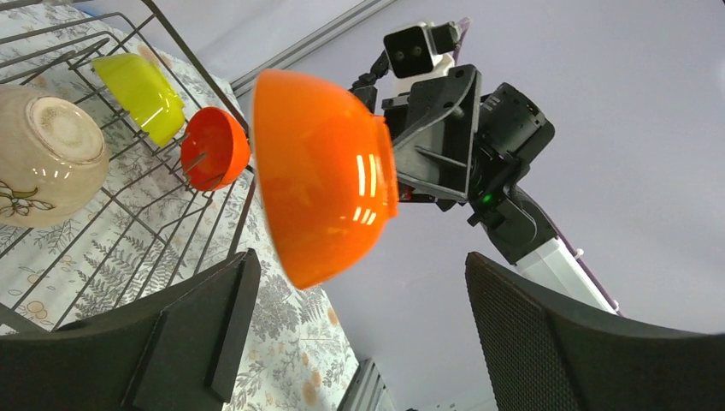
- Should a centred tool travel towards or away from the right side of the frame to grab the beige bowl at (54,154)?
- away from
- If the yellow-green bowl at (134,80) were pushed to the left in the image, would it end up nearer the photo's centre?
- no
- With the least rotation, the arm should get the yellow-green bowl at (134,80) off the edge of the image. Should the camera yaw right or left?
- right
